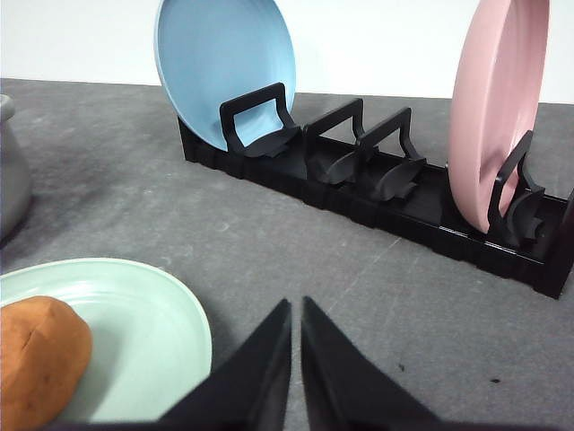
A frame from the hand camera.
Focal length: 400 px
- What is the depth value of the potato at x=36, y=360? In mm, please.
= 194
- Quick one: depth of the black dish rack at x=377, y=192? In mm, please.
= 367
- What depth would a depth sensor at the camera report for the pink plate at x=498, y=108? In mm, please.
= 353
